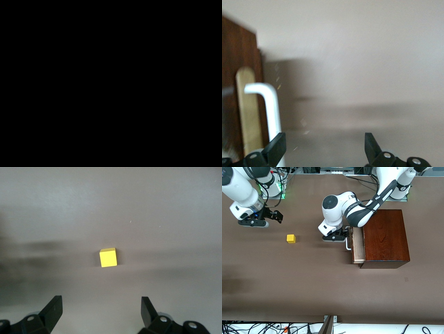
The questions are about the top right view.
Question: How close are the fingertips to the handle at [272, 111], distance-wise?
Answer: It's 7.0 cm.

